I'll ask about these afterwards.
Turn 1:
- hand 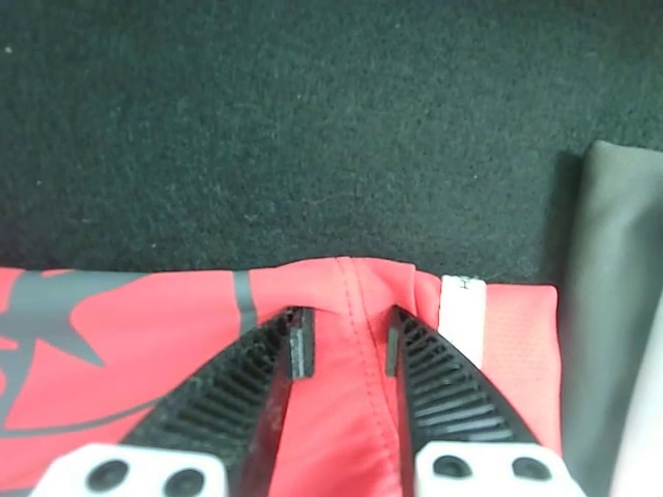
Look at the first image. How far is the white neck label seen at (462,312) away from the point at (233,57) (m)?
~0.089 m
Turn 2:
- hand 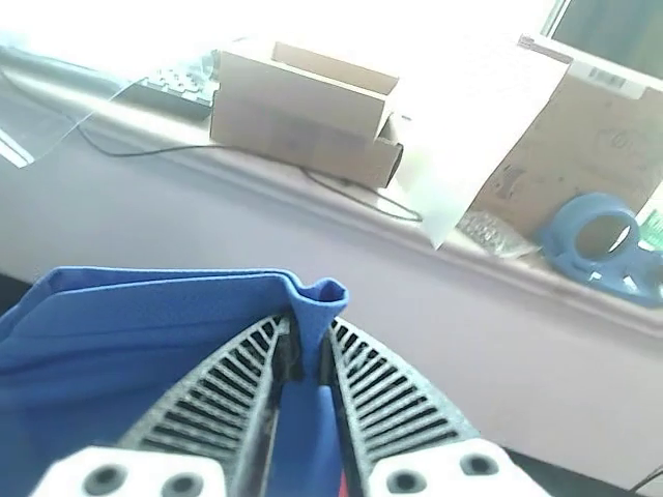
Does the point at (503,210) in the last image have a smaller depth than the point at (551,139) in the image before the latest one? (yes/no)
no
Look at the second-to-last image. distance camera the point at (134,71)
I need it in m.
~0.122 m
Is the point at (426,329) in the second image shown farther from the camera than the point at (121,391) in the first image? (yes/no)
yes
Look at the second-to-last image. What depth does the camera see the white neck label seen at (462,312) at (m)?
~0.121 m
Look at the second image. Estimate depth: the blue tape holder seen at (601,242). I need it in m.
~0.499 m
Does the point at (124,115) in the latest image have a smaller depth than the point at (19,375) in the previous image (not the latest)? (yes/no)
no
